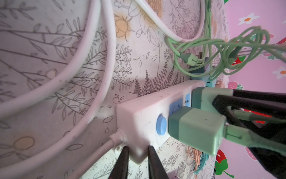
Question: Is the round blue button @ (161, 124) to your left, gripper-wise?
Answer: Nope.

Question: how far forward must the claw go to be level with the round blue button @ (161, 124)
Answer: 12 mm more.

